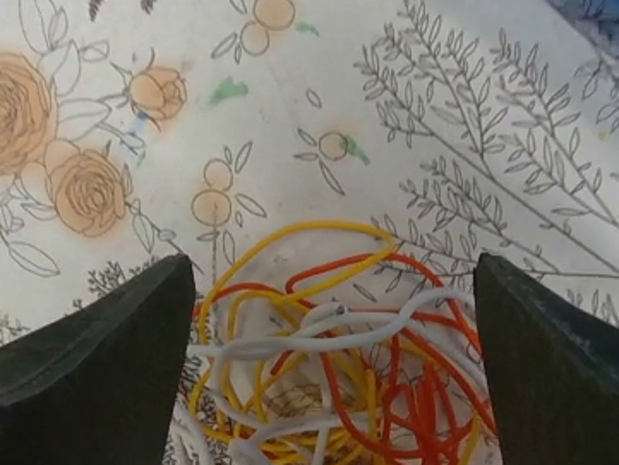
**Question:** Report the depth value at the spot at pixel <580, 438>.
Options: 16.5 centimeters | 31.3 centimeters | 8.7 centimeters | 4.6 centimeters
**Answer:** 8.7 centimeters

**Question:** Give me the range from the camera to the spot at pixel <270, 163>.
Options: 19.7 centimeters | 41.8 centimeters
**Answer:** 19.7 centimeters

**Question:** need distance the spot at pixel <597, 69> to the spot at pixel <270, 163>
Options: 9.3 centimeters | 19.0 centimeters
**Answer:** 9.3 centimeters

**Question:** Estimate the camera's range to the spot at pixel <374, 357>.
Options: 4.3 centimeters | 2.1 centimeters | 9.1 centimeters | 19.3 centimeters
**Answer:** 19.3 centimeters

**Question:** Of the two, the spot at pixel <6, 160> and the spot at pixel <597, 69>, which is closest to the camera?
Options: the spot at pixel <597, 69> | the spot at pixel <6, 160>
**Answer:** the spot at pixel <597, 69>

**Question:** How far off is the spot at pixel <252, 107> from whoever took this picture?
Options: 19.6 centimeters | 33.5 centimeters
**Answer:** 19.6 centimeters

